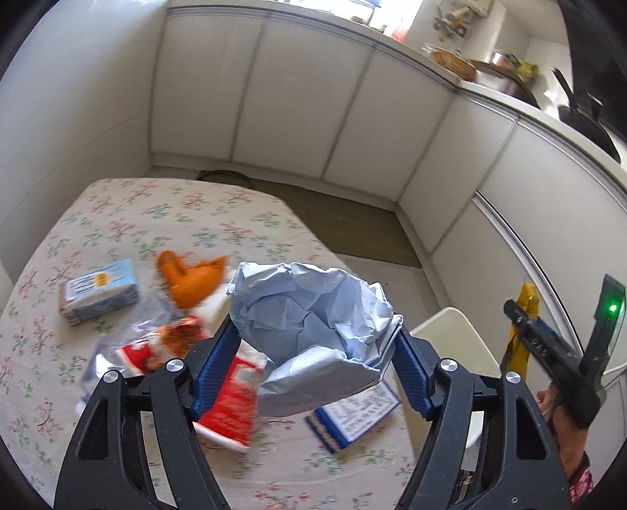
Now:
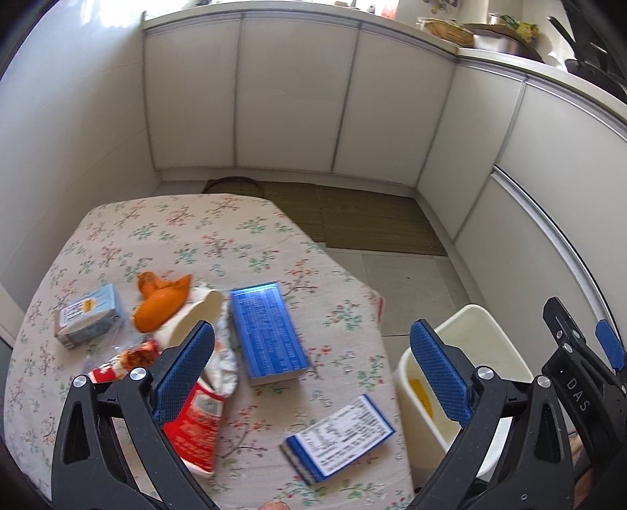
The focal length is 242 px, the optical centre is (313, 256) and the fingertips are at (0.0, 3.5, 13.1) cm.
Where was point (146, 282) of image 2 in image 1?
[167, 261]
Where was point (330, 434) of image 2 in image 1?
[351, 403]
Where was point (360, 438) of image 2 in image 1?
[374, 407]
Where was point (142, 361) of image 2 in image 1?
[183, 337]
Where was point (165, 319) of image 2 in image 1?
[203, 296]
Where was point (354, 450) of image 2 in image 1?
[370, 418]
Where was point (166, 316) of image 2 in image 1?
[204, 294]
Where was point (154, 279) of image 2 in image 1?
[175, 259]
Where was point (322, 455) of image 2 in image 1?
[345, 422]
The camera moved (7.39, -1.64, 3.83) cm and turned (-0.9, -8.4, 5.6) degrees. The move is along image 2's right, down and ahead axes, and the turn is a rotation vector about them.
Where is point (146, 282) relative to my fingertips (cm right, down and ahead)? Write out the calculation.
Match in image 1: (167, 261)
Lens distortion: too large to triangulate
Depth by eye ~ 26.7 cm
Right of the camera ~ -22.4 cm
Down from the camera ~ 3.5 cm
From the fingertips = (right, down, depth) - fingertips = (-22.4, 3.5, 26.7) - (0.0, 3.5, 13.1) = (-22.4, 0.0, 13.6) cm
Is that point where the fingertips would close? no
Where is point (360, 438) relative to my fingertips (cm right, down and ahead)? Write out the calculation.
Match in image 1: (374, 407)
Lens distortion: too large to triangulate
Depth by eye ~ 18.0 cm
Right of the camera ~ 4.5 cm
Down from the camera ~ 17.5 cm
From the fingertips = (right, down, depth) - fingertips = (4.5, 17.5, 18.0) - (0.0, 3.5, 13.1) = (4.5, 14.0, 4.9) cm
Is that point where the fingertips would close? no
